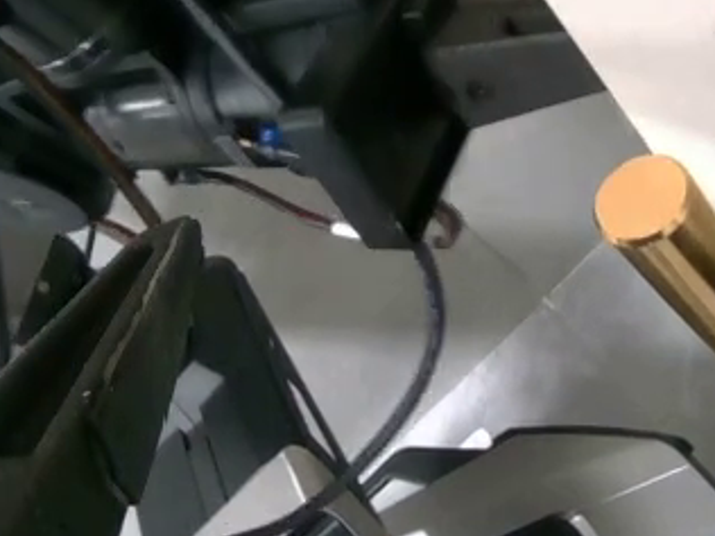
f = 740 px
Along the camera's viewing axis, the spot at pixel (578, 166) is 0.795 meters out.
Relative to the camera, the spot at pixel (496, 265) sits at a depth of 0.865 meters.
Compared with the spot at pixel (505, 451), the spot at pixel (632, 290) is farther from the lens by 0.169 meters.
